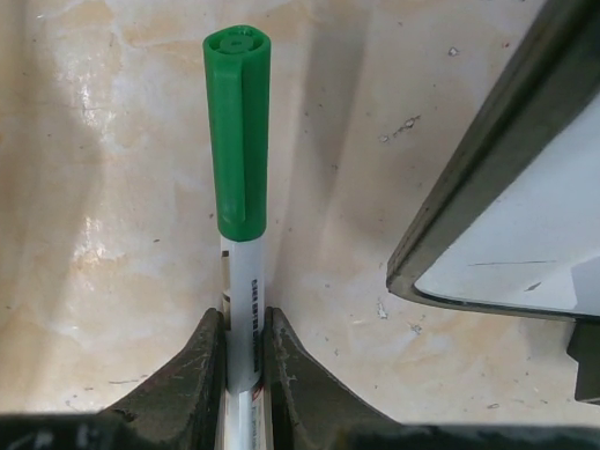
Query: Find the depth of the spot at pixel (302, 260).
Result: 14.4 centimetres
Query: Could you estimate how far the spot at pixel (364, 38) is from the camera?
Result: 12.7 centimetres
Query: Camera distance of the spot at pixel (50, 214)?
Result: 14.3 centimetres
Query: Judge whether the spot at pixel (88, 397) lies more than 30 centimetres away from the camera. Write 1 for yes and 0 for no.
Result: 0
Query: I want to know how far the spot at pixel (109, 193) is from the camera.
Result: 14.1 centimetres
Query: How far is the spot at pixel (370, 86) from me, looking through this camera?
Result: 13.0 centimetres
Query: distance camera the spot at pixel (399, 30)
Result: 12.6 centimetres
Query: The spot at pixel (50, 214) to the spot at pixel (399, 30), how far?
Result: 10.9 centimetres
